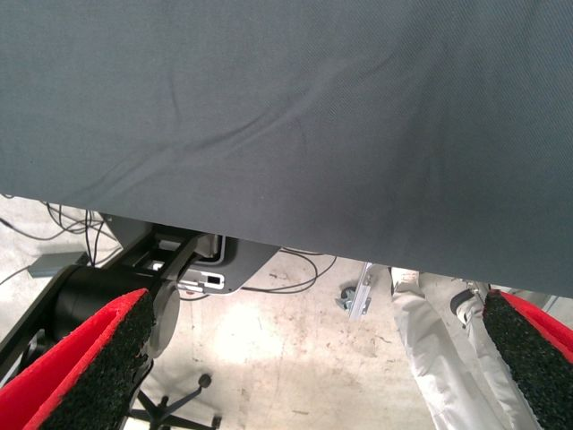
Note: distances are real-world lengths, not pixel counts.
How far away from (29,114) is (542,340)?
10.89 inches

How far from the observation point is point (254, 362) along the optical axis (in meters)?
1.722

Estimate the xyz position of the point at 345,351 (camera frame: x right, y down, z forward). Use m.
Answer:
(0.266, 0.615, 1.629)

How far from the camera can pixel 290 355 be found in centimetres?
167.3

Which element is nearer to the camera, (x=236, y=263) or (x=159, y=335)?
(x=159, y=335)

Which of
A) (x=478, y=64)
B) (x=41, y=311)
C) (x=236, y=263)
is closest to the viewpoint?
(x=478, y=64)

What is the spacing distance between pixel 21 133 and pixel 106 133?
0.059m

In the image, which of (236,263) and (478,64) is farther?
(236,263)

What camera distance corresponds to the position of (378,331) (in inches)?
60.68

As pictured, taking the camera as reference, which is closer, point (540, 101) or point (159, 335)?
point (540, 101)

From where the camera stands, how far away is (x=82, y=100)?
8.20 inches

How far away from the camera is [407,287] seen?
4.455 ft

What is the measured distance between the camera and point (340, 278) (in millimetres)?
1399

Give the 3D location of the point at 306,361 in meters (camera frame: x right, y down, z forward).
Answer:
(0.087, 0.686, 1.689)

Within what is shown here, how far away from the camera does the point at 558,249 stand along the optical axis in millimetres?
242

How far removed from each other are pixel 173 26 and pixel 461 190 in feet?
0.648

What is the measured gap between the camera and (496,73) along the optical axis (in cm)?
18.5

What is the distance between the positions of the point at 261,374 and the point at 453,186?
1762mm

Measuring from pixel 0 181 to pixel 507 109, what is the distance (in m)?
0.335

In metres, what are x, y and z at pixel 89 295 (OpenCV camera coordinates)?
(-0.298, 0.110, 0.511)

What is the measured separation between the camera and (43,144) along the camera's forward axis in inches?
8.86

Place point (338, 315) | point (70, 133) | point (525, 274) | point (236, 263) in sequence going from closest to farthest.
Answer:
point (70, 133), point (525, 274), point (236, 263), point (338, 315)
